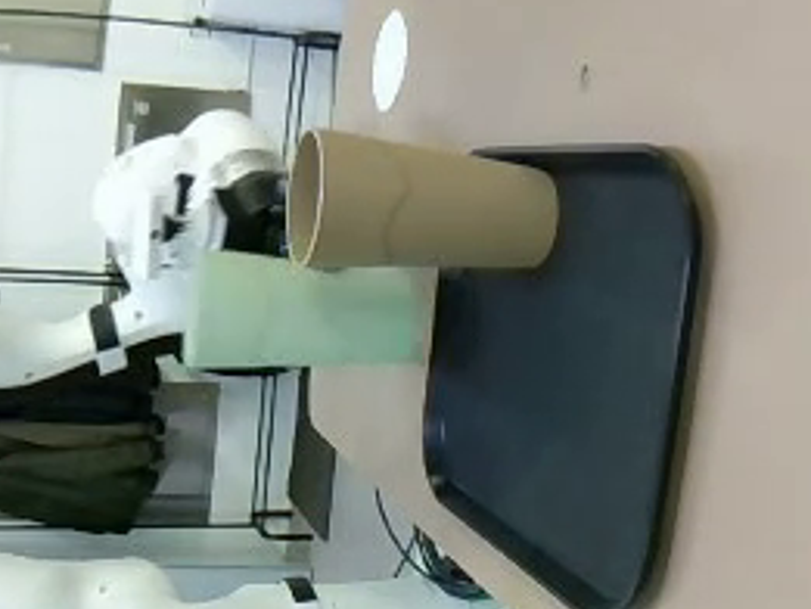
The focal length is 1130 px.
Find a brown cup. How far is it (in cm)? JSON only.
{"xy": [377, 203], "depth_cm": 63.9}
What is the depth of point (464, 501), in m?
0.813
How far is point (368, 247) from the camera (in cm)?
65.7
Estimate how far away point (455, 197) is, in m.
0.659
